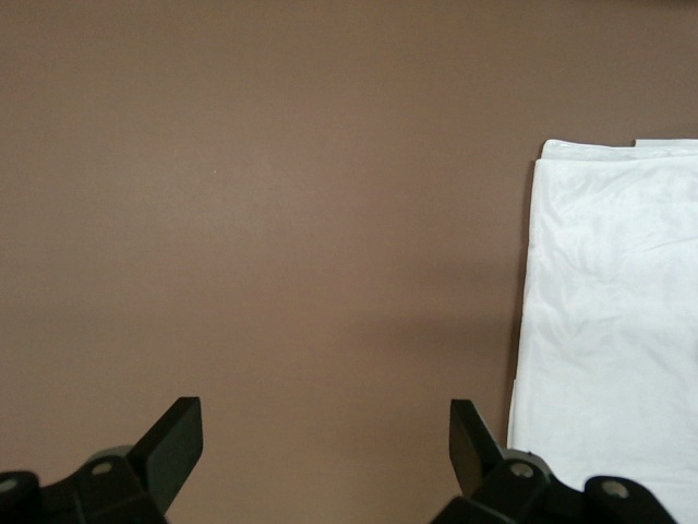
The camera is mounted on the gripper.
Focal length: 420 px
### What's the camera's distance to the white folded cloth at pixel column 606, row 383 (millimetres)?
582 millimetres.

